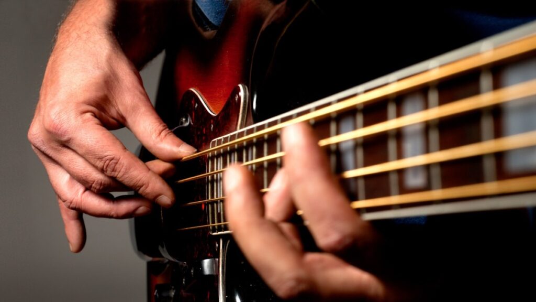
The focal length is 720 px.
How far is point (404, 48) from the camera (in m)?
0.36
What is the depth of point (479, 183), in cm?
24.4
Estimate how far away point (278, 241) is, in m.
0.29
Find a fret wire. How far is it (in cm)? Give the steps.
Location: (487, 126)
Edges: (485, 68), (489, 181)
Span in pixels = sqrt((489 - 485)^2 + (181 - 68)^2) = 113 px
Physical span: about 3.8 cm
Distance from the camera = focal length * physical span / span in pixels = 720 * 3.8 / 113 = 24.2 cm
